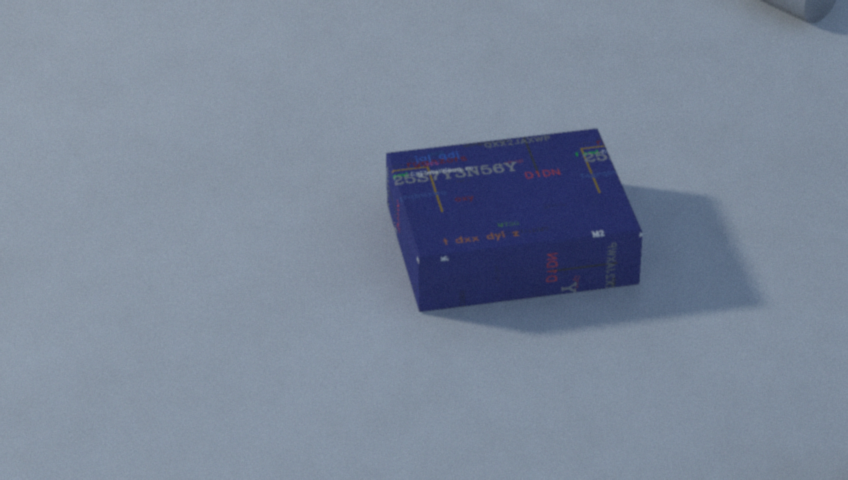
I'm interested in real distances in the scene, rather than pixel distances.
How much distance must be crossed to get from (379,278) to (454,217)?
4.0cm

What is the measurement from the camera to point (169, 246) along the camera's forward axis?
93.1cm

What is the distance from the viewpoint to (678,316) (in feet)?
2.93

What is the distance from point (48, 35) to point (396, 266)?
0.23 meters

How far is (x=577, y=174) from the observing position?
921 mm

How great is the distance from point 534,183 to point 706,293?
79 mm

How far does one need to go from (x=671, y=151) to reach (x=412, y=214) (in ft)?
0.44

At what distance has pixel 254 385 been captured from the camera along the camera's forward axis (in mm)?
864

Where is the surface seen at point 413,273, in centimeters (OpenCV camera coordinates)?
(-0.4, 1.3, 89.8)

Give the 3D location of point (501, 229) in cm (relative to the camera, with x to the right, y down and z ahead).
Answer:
(2.9, -0.4, 89.4)

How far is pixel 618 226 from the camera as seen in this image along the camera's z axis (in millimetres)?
894

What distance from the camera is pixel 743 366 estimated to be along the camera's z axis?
870 millimetres

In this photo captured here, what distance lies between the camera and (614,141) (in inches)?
38.78

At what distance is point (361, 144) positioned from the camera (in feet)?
3.23

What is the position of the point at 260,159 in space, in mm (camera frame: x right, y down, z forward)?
(-68, -33, 977)

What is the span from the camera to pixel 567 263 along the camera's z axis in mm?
895

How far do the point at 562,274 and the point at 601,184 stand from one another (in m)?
0.04

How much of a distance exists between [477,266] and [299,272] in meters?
0.07
